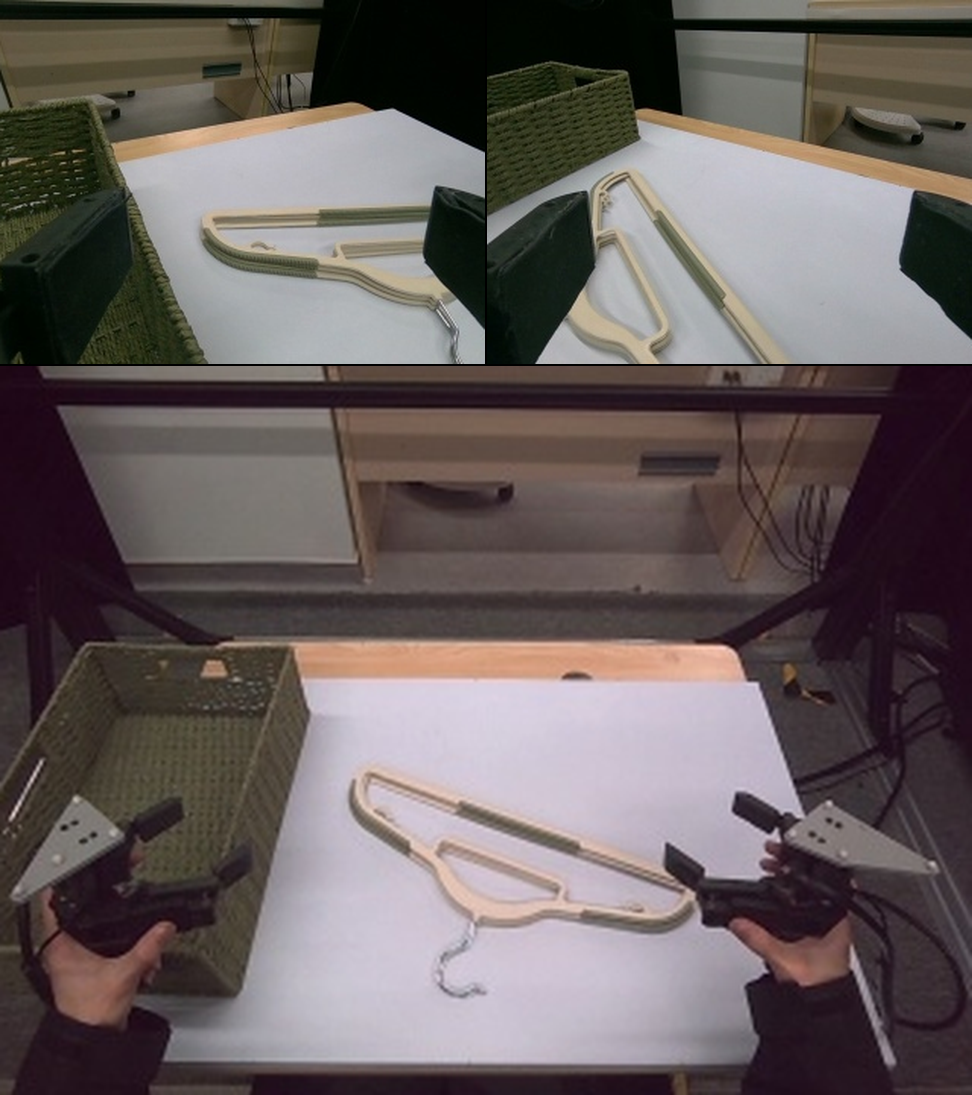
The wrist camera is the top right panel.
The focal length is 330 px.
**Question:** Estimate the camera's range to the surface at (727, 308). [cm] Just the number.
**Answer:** 28.2

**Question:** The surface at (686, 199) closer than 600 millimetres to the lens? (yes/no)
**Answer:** Yes.

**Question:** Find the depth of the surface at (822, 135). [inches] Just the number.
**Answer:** 71.6

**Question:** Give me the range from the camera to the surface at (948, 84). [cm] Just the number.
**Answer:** 122.8

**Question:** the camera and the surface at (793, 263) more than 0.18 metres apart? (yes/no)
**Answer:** Yes.

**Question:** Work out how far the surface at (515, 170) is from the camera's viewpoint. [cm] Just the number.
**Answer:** 43.7

